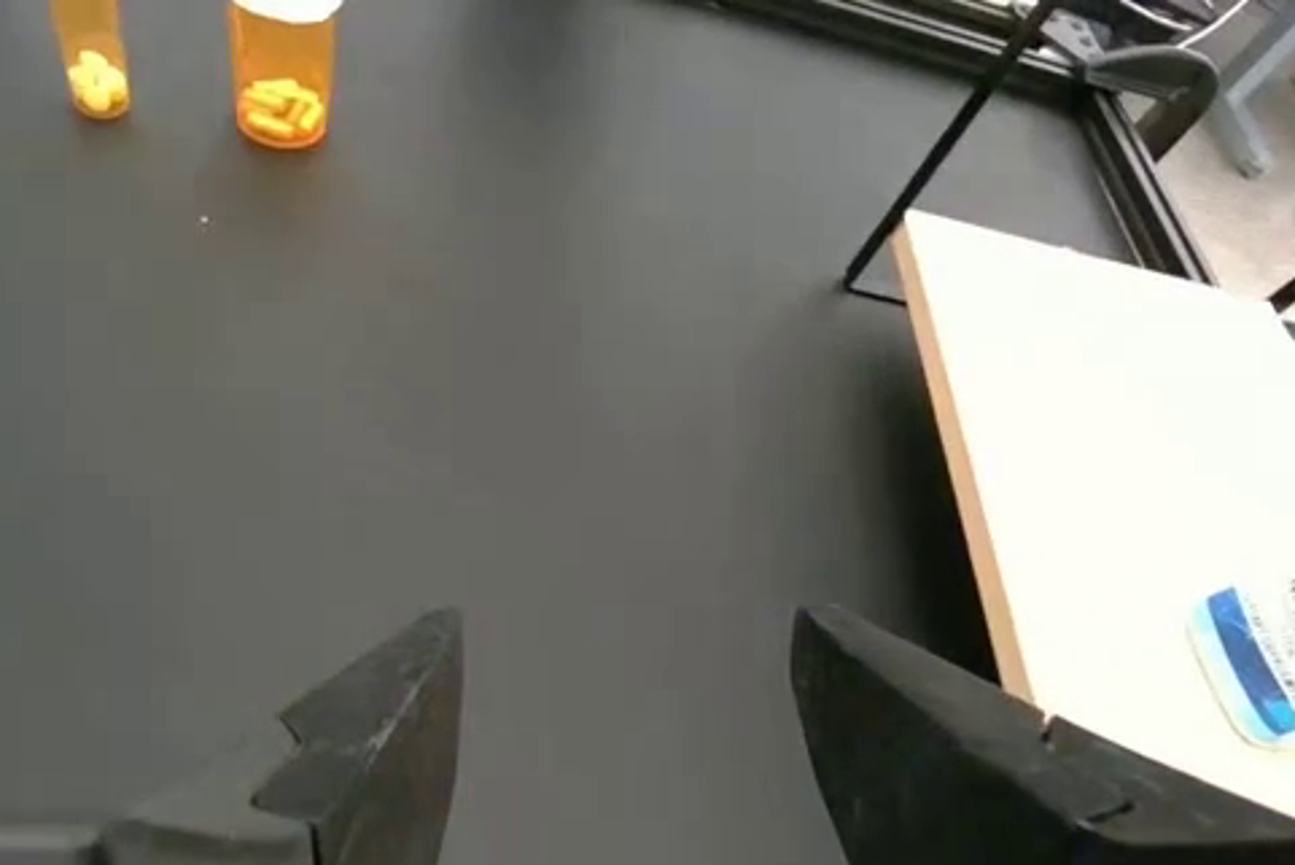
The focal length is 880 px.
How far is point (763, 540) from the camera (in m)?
0.32
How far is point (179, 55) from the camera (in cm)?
38.0
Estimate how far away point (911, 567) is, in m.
0.33
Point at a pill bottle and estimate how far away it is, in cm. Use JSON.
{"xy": [278, 90], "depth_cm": 34.6}
